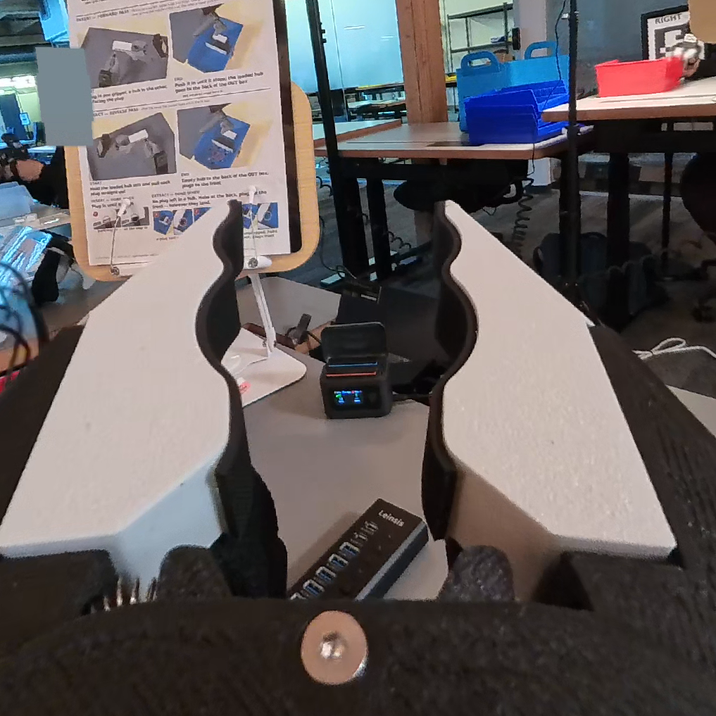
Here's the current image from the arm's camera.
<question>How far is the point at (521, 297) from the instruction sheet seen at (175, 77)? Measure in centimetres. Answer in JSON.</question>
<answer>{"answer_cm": 69.1}</answer>
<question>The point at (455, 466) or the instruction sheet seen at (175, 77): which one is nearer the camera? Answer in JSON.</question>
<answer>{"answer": "point at (455, 466)"}</answer>
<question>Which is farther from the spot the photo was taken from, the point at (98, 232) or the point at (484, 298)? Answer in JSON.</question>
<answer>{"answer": "point at (98, 232)"}</answer>
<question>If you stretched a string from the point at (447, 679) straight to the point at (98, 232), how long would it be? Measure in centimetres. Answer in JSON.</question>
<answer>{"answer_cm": 77.0}</answer>
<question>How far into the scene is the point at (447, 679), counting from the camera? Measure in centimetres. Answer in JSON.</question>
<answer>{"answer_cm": 5.4}</answer>
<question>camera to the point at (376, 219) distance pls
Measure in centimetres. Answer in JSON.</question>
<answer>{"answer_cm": 280.0}</answer>
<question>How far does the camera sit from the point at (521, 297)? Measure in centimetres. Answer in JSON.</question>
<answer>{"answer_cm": 10.0}</answer>
